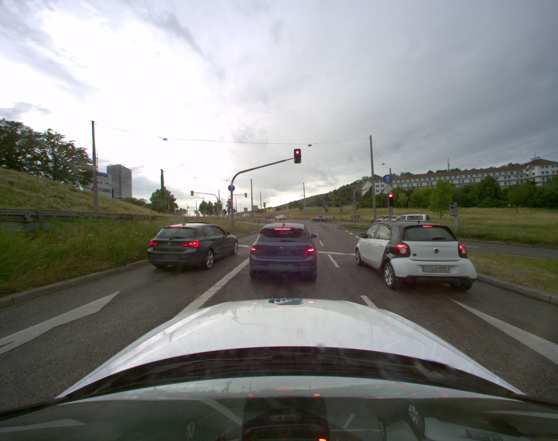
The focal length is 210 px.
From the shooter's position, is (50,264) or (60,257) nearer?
(50,264)

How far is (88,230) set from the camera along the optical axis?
7088 mm

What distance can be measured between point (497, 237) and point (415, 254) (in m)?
16.4

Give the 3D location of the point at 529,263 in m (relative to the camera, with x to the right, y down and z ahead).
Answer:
(8.34, 1.49, 7.07)

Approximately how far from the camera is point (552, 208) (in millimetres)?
51263

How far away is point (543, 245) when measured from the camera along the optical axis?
41.8 ft

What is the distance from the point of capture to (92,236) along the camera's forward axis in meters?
7.04

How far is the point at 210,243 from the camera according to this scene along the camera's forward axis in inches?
262

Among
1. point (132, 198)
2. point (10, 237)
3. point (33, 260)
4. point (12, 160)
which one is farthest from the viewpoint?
point (132, 198)

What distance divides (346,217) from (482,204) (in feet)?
169

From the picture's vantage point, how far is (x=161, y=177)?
45.9m

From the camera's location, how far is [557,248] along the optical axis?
485 inches

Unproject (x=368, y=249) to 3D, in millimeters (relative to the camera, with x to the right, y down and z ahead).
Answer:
(2480, 845, 6026)

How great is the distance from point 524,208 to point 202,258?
79.2 metres

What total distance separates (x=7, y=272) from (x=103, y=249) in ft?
6.87

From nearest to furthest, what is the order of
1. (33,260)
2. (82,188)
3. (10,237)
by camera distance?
(33,260)
(10,237)
(82,188)

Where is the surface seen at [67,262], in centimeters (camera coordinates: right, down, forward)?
(-553, 110, 537)

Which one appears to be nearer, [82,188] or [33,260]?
[33,260]

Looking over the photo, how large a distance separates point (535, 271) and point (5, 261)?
1289 centimetres

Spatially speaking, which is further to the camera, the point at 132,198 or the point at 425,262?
the point at 132,198

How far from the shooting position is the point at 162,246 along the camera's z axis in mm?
5821

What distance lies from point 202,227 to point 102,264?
289cm

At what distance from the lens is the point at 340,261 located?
7.52 m
